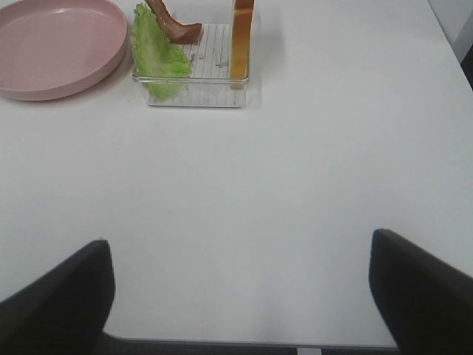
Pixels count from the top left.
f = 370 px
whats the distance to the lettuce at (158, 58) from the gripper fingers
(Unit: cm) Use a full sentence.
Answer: Right now, the lettuce at (158, 58) is 39.9 centimetres from the gripper tips.
